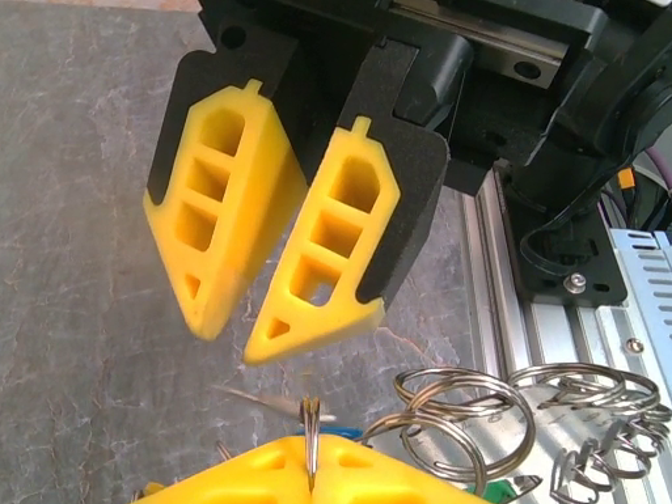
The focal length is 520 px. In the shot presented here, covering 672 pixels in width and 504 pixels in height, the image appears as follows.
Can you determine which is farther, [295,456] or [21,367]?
[21,367]

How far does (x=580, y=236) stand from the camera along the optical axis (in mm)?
370

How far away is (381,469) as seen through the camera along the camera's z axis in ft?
0.251

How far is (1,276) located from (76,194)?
0.276ft

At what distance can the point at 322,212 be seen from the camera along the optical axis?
0.117 m

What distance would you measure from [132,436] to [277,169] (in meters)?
0.206

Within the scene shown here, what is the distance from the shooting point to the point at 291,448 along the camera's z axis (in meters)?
0.083

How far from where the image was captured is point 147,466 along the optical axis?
26.1cm

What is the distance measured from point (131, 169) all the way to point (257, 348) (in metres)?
0.326

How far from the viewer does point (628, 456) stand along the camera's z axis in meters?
0.284

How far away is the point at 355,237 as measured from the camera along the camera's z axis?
11.9cm

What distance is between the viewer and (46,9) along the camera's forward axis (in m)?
0.554

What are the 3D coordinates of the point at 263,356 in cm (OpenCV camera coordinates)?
(-1.8, 2.6, 12.4)

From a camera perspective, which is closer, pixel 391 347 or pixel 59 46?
pixel 391 347

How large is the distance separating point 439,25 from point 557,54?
2.6cm

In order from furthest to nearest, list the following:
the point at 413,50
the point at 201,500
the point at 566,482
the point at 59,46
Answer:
the point at 59,46 → the point at 566,482 → the point at 413,50 → the point at 201,500

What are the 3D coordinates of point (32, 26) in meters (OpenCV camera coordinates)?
(-0.321, -0.238, 0.529)
